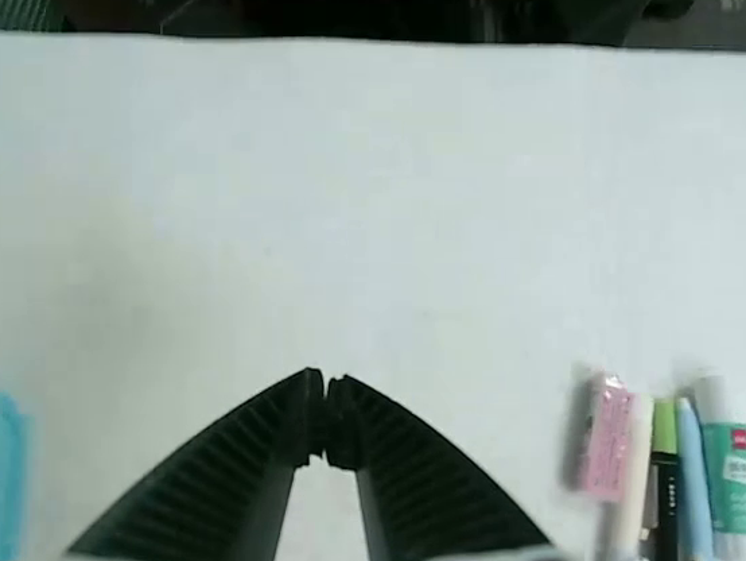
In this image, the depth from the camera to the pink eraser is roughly 296 millimetres.
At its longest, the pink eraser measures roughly 62 millimetres.
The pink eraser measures 20 millimetres across.
